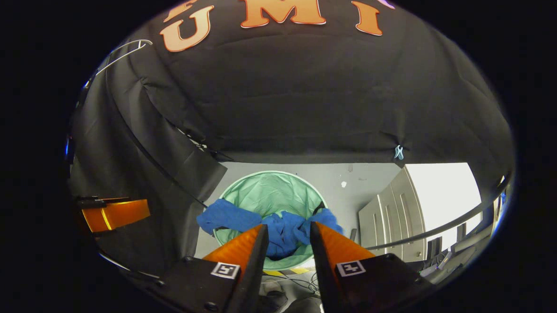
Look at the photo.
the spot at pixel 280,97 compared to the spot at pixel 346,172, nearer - the spot at pixel 280,97
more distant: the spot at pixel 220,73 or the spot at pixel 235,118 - the spot at pixel 235,118
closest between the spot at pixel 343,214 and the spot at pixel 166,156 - the spot at pixel 166,156
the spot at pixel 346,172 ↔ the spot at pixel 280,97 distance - 82 centimetres
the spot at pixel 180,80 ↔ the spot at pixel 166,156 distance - 51 centimetres
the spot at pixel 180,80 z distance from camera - 60 centimetres
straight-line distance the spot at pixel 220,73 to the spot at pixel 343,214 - 121 centimetres
